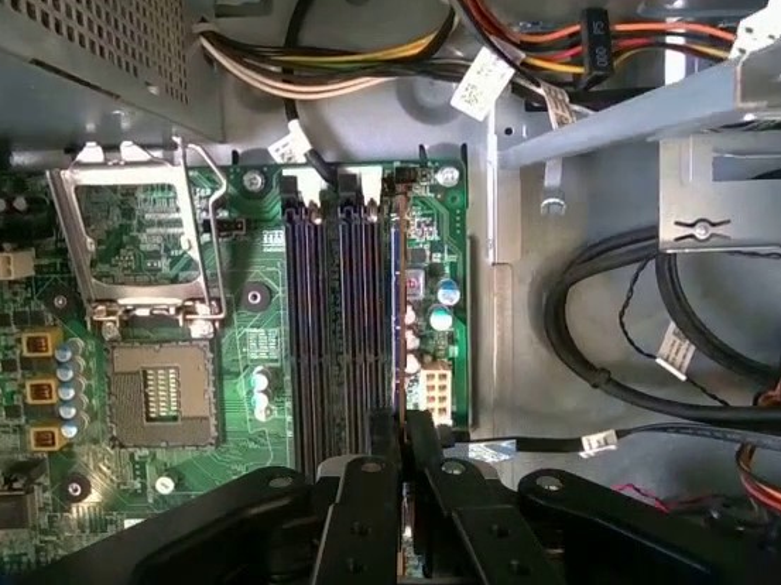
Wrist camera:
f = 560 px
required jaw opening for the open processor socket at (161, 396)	0.04 m
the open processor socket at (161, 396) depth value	0.22 m
